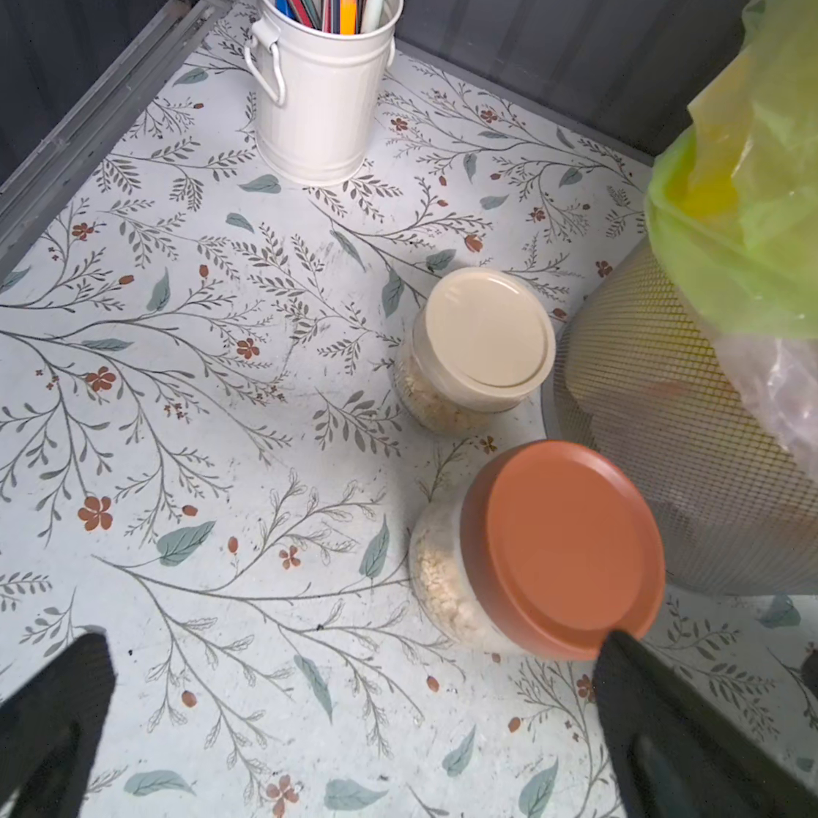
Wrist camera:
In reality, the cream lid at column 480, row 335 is 77 mm wide.
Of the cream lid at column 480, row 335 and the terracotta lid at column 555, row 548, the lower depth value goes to the terracotta lid.
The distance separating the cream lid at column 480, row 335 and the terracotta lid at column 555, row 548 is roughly 117 mm.
